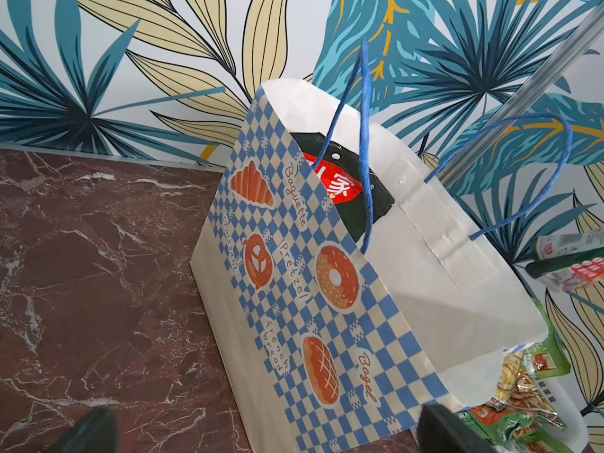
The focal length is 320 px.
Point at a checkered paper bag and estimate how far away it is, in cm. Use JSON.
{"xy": [350, 337], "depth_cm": 22.9}
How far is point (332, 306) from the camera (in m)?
0.244
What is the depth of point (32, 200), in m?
0.451
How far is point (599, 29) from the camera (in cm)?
62.4
